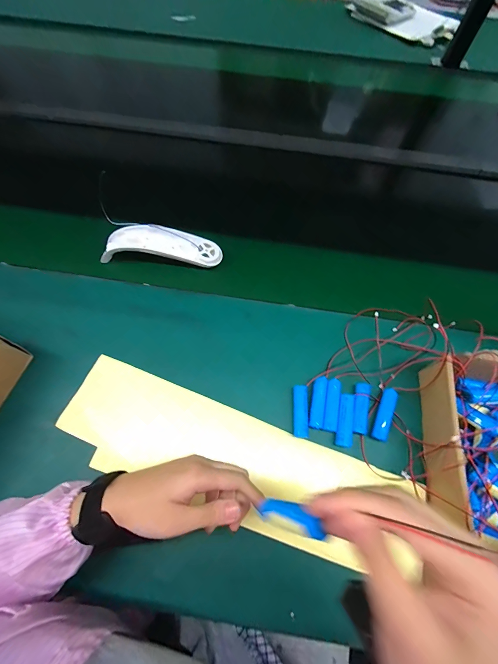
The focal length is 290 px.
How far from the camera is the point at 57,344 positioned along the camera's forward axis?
431 millimetres

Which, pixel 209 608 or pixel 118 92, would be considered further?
pixel 118 92

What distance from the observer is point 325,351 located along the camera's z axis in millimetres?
450

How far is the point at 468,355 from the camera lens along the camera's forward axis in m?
0.351

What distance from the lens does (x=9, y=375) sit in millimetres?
371

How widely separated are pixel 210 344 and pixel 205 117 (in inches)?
64.77

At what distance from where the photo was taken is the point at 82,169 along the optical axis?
48.86 inches

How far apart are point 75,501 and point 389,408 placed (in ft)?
1.212

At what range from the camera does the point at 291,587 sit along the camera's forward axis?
313 millimetres

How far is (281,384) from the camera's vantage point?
17.69 inches

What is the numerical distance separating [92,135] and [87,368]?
1.050m

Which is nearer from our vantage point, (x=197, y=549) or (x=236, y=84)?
(x=197, y=549)

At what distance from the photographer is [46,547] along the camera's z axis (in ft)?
0.823

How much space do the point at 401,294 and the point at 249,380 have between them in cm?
33.2

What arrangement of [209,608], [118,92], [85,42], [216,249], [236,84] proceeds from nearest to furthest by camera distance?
[209,608]
[216,249]
[85,42]
[118,92]
[236,84]

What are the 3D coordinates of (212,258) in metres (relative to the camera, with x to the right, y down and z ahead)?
(-0.060, -0.123, 0.489)

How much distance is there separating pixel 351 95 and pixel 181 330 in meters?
1.353

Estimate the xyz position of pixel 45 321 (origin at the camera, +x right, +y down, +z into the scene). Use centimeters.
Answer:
(-31.0, -1.6, 44.6)

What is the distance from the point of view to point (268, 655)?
372mm

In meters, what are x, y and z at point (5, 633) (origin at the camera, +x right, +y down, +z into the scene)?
(-0.166, 0.206, 0.200)

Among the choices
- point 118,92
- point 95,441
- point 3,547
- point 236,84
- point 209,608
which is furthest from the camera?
point 236,84

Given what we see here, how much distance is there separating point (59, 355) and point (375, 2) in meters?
1.327

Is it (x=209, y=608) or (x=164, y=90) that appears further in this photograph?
(x=164, y=90)
